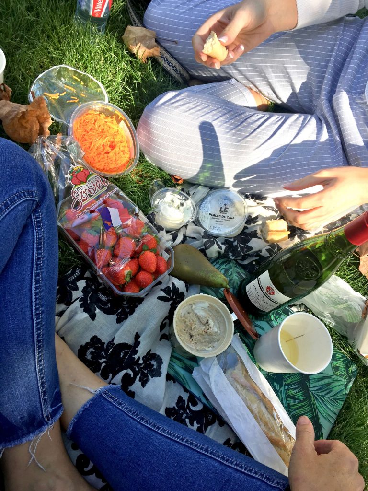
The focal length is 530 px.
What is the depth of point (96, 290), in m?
0.77
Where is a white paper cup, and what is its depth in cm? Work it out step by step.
Pixel: (294, 345)
Opposite edges: (254, 354), (330, 339)
Size in the image = sqrt((330 - 254)^2 + (354 - 339)^2) = 77 px
Real size ≈ 10.6 cm
Depth = focal length * real size / size in the image = 530 * 10.6 / 77 = 73.0 cm
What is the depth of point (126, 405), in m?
0.66
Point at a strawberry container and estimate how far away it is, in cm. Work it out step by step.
Pixel: (103, 222)
Opposite edges: (40, 138), (152, 285)
Size in the image = sqrt((152 - 40)^2 + (285 - 138)^2) = 185 px
Real size ≈ 27.2 cm
Depth = focal length * real size / size in the image = 530 * 27.2 / 185 = 77.9 cm
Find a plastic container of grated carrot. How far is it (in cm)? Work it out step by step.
Pixel: (105, 138)
Opposite edges: (82, 104), (127, 172)
Size in the image = sqrt((127 - 82)^2 + (172 - 104)^2) = 82 px
Real size ≈ 13.1 cm
Depth = focal length * real size / size in the image = 530 * 13.1 / 82 = 84.7 cm
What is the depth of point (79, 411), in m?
0.66
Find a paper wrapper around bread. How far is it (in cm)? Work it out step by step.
Pixel: (247, 405)
Opposite edges: (216, 356), (287, 474)
Size in the image = sqrt((287 - 216)^2 + (474 - 356)^2) = 138 px
Real size ≈ 18.6 cm
Depth = focal length * real size / size in the image = 530 * 18.6 / 138 = 71.4 cm
